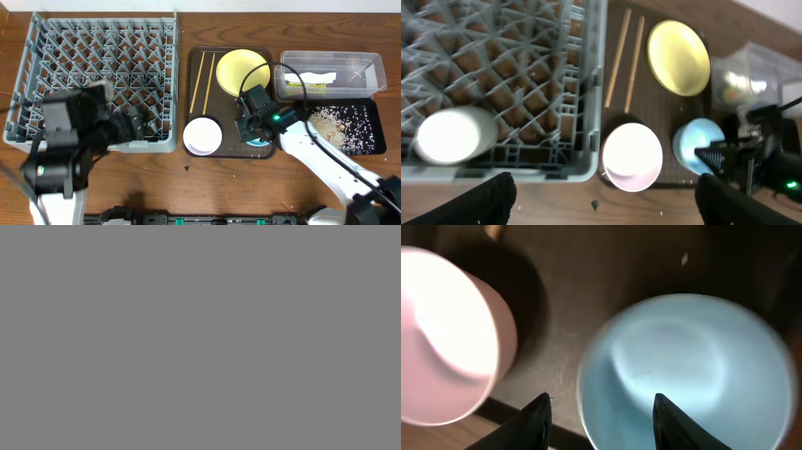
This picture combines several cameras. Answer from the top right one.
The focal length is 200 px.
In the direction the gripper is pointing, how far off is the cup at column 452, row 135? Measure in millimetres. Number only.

111

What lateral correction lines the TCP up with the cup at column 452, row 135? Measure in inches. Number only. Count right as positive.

-6.3

